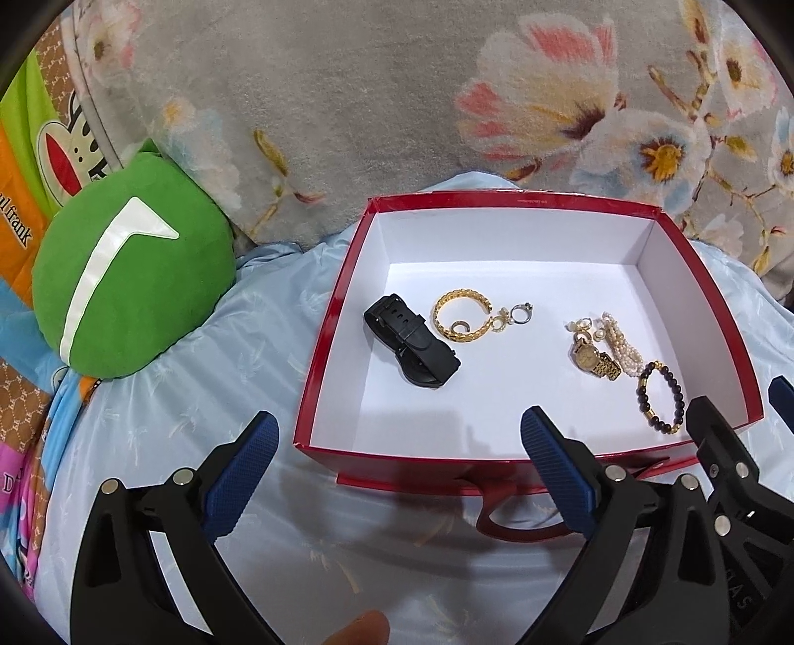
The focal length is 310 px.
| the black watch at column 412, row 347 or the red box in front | The red box. |
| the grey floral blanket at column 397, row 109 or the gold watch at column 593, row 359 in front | The gold watch. |
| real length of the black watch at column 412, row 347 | 8.5 centimetres. |
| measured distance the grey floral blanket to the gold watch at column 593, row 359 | 30.2 centimetres. |
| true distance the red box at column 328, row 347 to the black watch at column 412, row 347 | 7.0 centimetres. |
